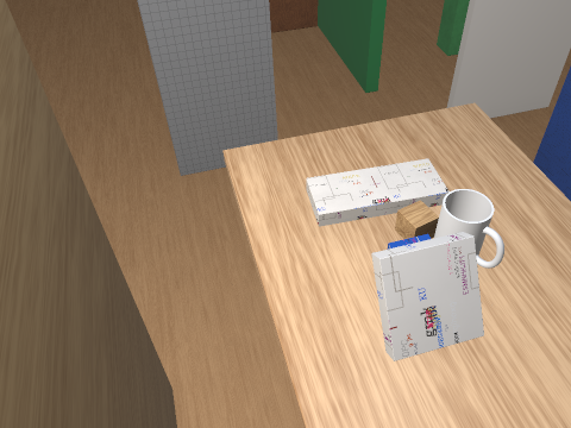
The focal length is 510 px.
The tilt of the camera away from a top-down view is 45 deg.
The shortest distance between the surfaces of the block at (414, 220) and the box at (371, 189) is 0.8 inches.
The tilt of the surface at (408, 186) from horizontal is 0 deg.
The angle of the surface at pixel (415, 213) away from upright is 90 deg.
